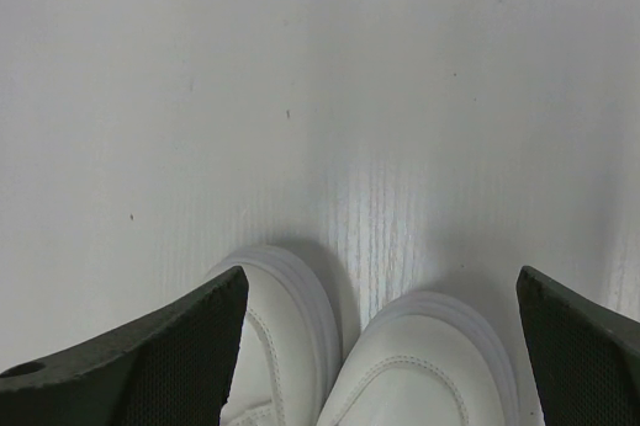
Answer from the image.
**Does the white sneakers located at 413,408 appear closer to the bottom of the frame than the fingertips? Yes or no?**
yes

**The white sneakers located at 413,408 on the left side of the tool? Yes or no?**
no

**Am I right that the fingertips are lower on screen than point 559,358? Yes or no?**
no

